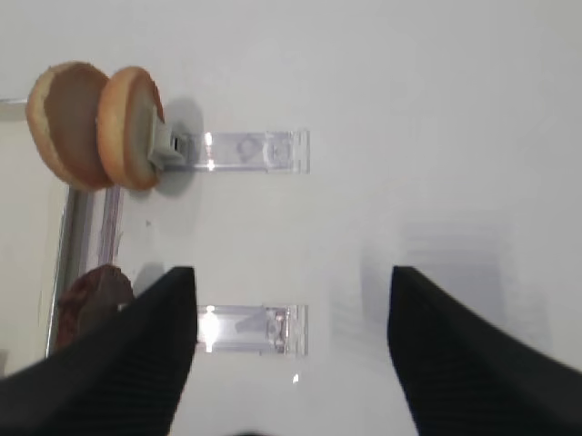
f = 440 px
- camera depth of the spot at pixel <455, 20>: 398 mm
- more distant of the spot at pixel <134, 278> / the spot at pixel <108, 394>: the spot at pixel <134, 278>
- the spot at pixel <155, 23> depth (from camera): 426 mm
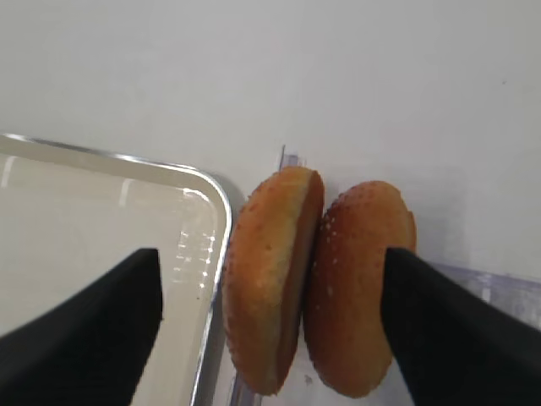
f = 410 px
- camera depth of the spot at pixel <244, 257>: 138 mm
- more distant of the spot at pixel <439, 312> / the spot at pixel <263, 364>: the spot at pixel <263, 364>
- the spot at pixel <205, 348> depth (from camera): 220 mm
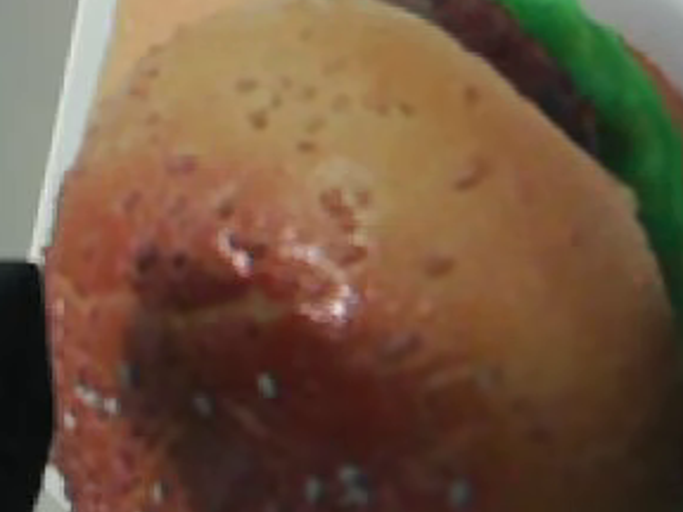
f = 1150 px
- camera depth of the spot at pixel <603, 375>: 110 mm
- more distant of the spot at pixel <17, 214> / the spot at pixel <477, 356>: the spot at pixel <17, 214>
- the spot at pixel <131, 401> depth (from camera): 131 mm
